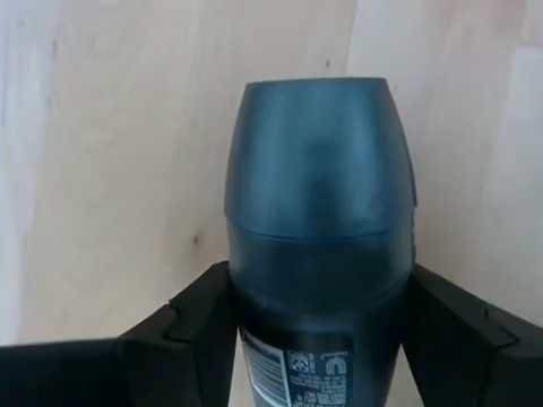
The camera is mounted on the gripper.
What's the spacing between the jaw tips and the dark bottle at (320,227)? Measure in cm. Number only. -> 4.2
